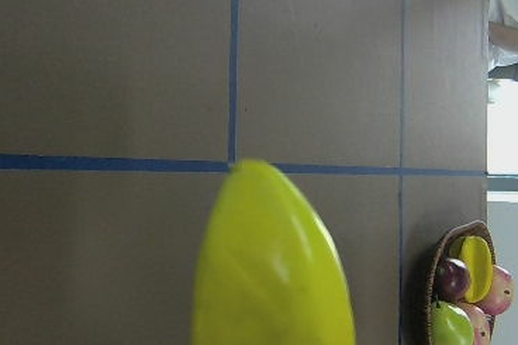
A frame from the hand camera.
[request] The apple seen at [451, 275] width?
A) 80 mm B) 50 mm
[reply] B) 50 mm
[request] I want to know how far the apple seen at [451, 275] is from the camera.
A) 485 mm B) 1841 mm C) 945 mm D) 3587 mm
[reply] C) 945 mm
